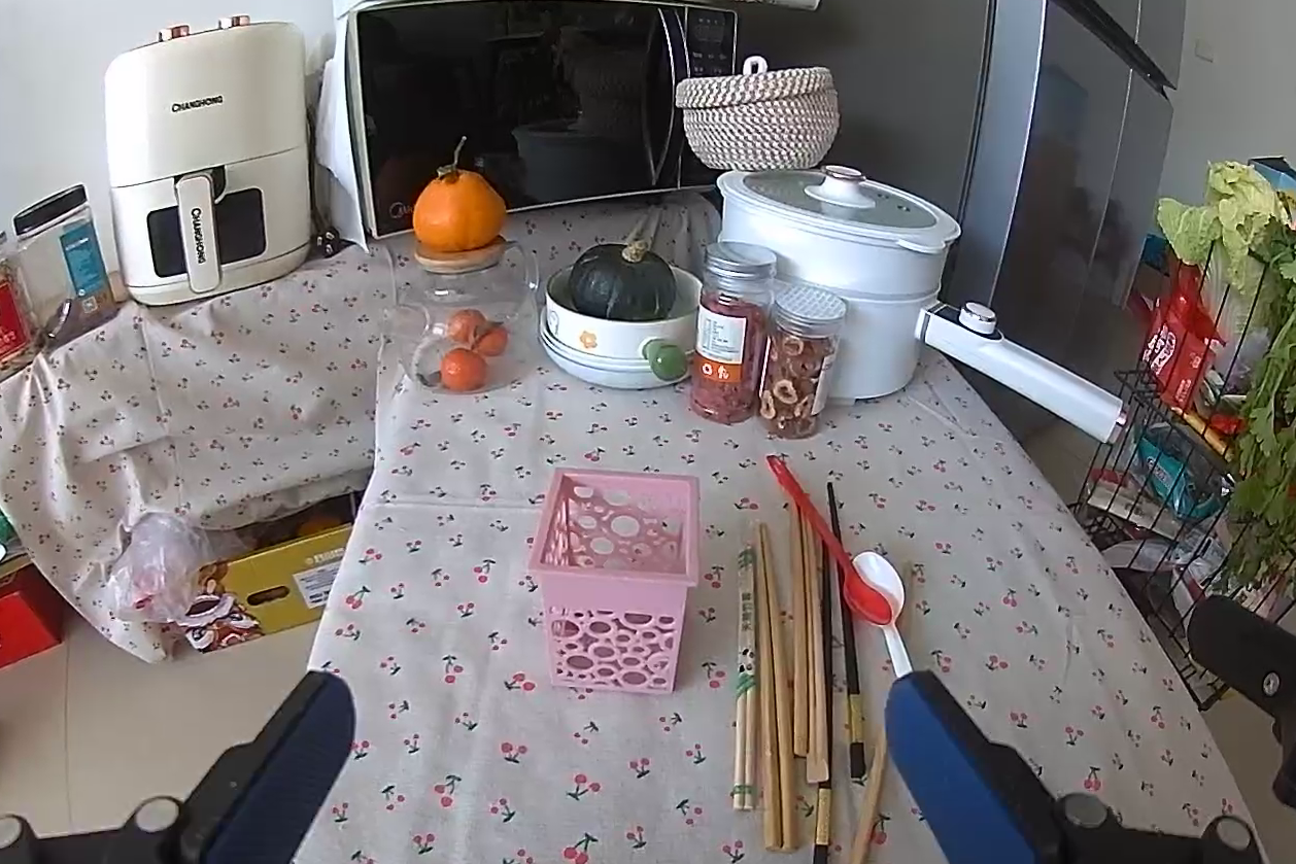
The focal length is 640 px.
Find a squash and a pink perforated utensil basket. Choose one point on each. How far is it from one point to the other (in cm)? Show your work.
Squash: pixel (613, 280), depth ≈ 53.9 cm
Pink perforated utensil basket: pixel (595, 573), depth ≈ 27.9 cm
Gap across the image ≈ 22.6 cm
Depth gap = 53.9 - 27.9 = 26.0 cm
Straight-line distance = √(gap across the image² + depth gap²) = √(22.6² + 26.0²) = 34.4 cm
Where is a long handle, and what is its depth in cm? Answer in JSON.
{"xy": [195, 197], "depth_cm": 43.4}
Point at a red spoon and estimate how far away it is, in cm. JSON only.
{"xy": [871, 606], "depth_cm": 37.2}
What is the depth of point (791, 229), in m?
0.468
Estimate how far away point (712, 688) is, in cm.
34.5
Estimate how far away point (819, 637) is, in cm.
36.0
